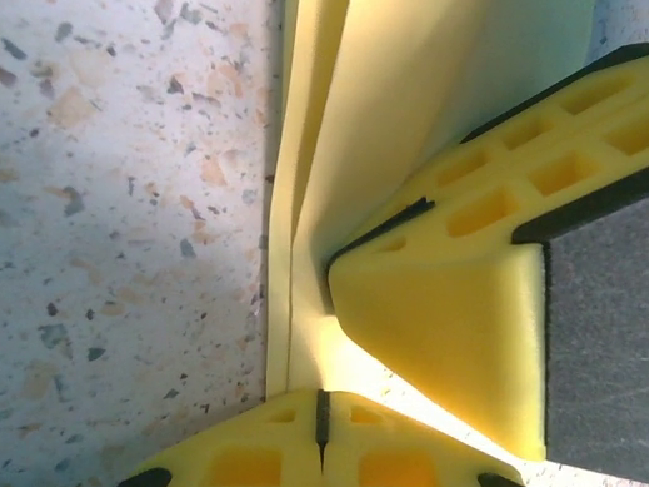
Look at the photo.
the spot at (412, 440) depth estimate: 0.071 metres
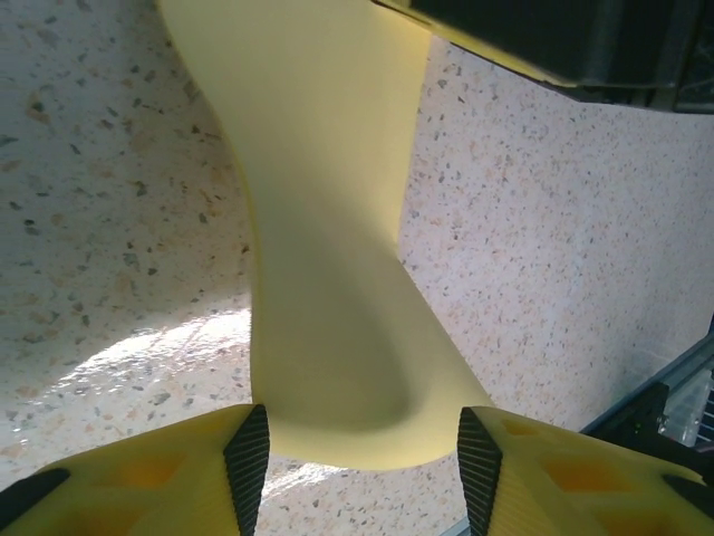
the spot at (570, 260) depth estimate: 0.252 metres
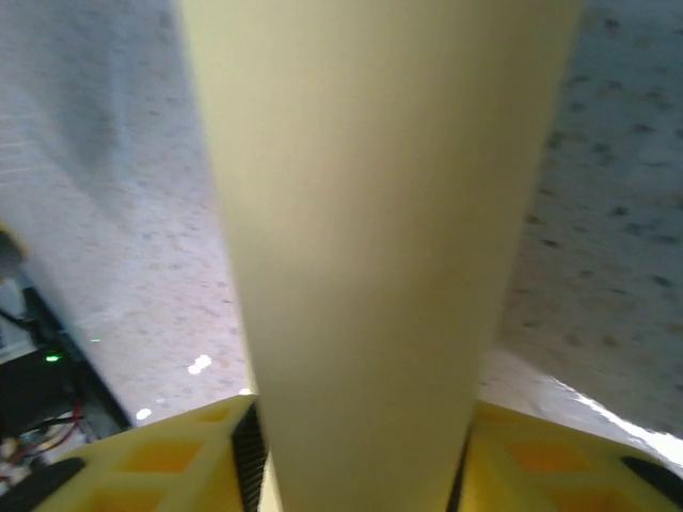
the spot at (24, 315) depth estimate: 0.433 metres
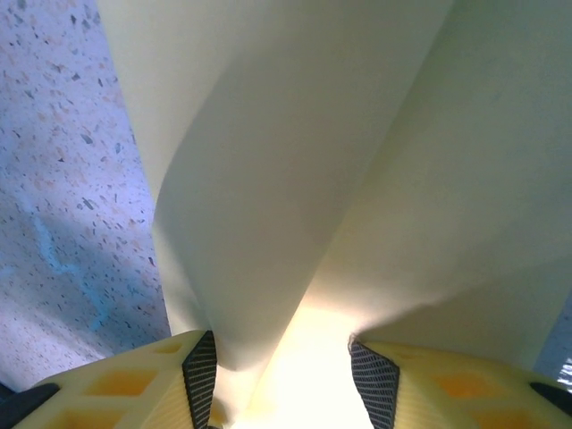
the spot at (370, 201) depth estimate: 0.067 metres
